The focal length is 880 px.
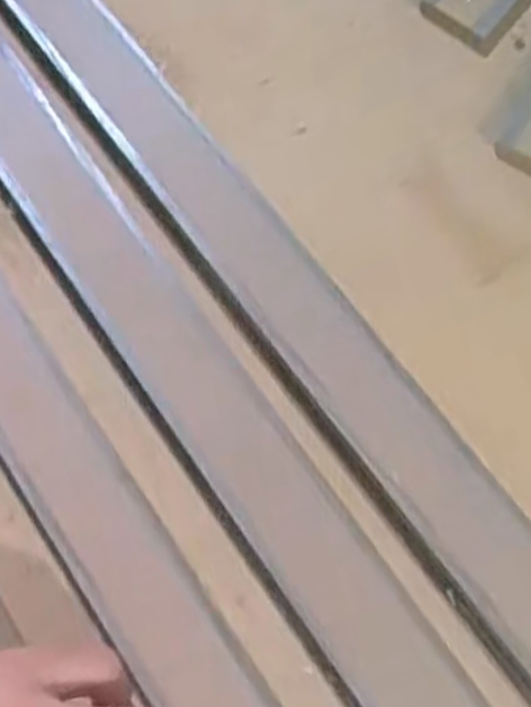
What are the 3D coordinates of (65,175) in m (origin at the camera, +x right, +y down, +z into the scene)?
(-0.095, -0.084, 0.411)

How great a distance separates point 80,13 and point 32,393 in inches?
7.90

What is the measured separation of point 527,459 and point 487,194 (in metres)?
0.13

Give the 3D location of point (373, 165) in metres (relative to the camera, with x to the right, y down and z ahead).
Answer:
(0.054, -0.094, 0.438)

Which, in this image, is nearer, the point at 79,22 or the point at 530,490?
the point at 530,490

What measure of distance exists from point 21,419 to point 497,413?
21.2cm

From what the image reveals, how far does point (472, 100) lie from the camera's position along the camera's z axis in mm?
453

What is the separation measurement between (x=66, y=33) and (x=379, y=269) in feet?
0.67

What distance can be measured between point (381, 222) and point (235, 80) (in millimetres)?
108

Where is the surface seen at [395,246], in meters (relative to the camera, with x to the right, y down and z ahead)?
(0.062, -0.052, 0.425)

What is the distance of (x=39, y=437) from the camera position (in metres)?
0.38

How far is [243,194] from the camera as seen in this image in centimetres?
42.7

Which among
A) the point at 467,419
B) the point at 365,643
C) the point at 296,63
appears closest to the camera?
the point at 365,643

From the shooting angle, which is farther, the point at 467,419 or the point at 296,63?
the point at 296,63

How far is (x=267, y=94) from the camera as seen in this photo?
17.74 inches

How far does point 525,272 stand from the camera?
0.43 metres

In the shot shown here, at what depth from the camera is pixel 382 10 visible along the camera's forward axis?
46.6cm

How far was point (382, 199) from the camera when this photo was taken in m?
0.43

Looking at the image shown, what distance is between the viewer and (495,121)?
0.45 m

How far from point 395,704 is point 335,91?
0.948 feet

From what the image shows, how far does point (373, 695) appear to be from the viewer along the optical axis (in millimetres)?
356

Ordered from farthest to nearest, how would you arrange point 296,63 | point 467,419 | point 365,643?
point 296,63, point 467,419, point 365,643

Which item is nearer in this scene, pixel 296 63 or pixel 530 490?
pixel 530 490
